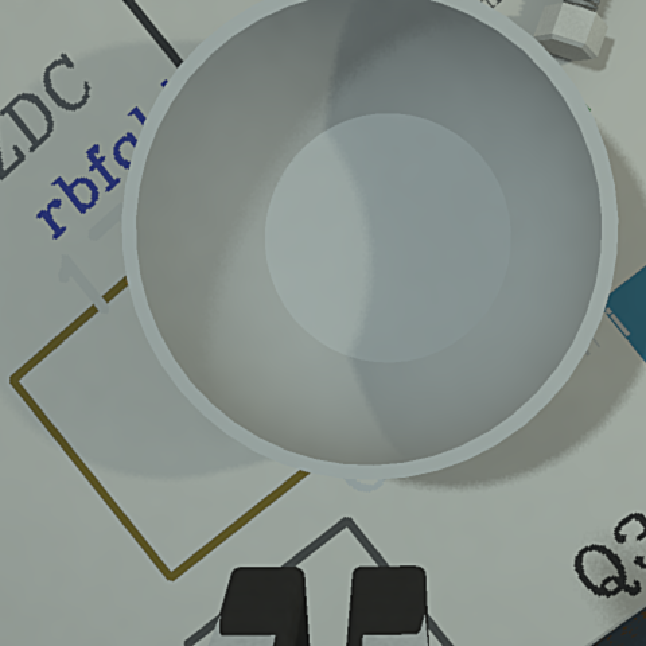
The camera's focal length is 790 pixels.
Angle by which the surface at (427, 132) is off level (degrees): 0
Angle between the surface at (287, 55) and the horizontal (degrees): 72
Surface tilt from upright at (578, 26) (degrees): 90
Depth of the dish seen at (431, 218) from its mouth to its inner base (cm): 6
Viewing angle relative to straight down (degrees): 12
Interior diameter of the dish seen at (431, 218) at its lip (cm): 13
